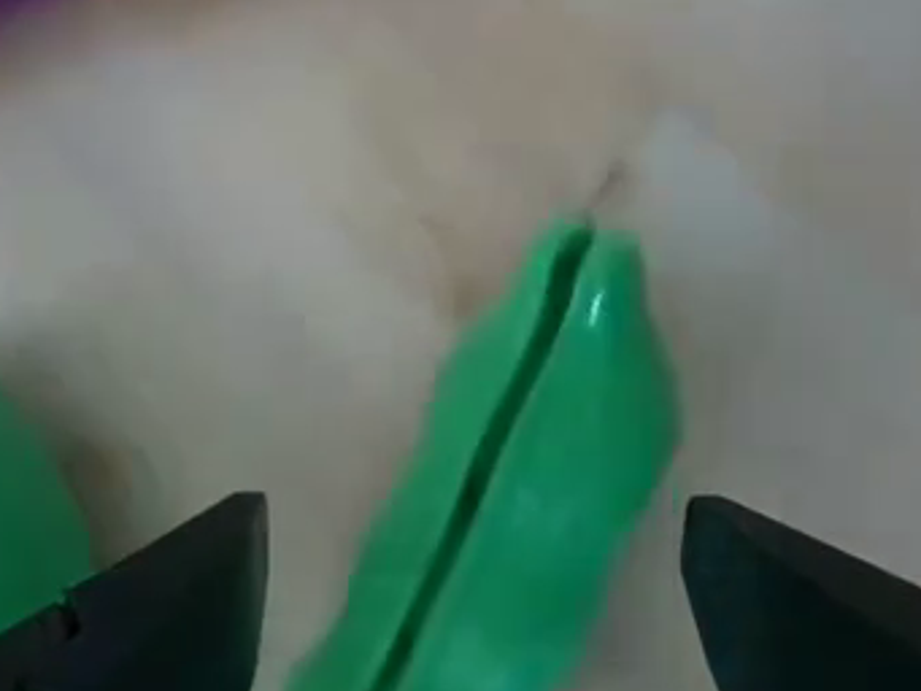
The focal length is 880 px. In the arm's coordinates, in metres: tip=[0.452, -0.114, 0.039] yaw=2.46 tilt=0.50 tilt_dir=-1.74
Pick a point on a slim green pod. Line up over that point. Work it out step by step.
Slim green pod: pixel (487, 533)
Where the gripper would land: (483, 529)
Error right in the image ~ 0.000 m
Error up in the image ~ 0.000 m
Image right, in the arm's axes = (cos(yaw), sin(yaw)) = (cos(2.46), sin(2.46)) = (-0.777, 0.630)
Image up, in the arm's axes = (-sin(yaw), cos(yaw)) = (-0.630, -0.777)
Move = error right * image right + error up * image up = 0.000 * (-0.777, 0.630) + 0.000 * (-0.630, -0.777) = (0.000, 0.000) m
Goal = tip + move = (0.452, -0.114) + (0.000, 0.000) = (0.452, -0.114) m
Distance to move = sqrt(0.000**2 + 0.000**2) = 0.000 m
Lined up already (within 0.02 m)? 0.000 < 0.02, so yes
